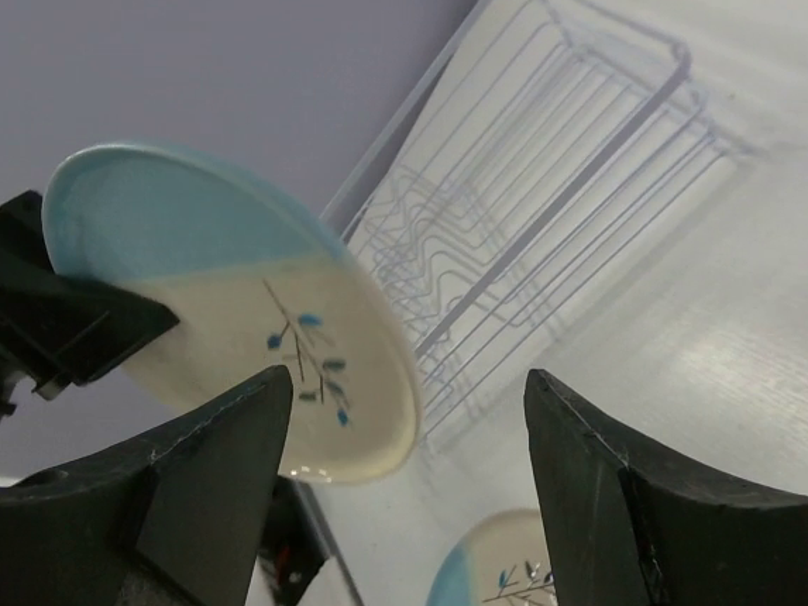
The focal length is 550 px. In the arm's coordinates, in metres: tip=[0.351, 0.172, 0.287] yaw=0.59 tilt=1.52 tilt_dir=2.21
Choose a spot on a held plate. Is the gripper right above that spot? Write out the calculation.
Held plate: pixel (231, 307)
Spot straight below the gripper: (784, 545)
Gap right in the picture ≈ -0.110 m
Gap up in the picture ≈ 0.076 m
Picture right, in the arm's axes = (cos(yaw), sin(yaw)) = (cos(0.59), sin(0.59)) = (0.831, 0.556)
Picture up, in the arm's axes = (-sin(yaw), cos(yaw)) = (-0.556, 0.831)
Move = gap right × picture right + gap up × picture up = -0.110 × (0.831, 0.556) + 0.076 × (-0.556, 0.831) = (-0.134, 0.002) m
New position = tip + move = (0.351, 0.172) + (-0.134, 0.002) = (0.217, 0.174) m
Length of the move = √((-0.134)² + 0.002²) = 0.134 m
Lined up (within 0.02 m)? 0.134 ≥ 0.02, so no
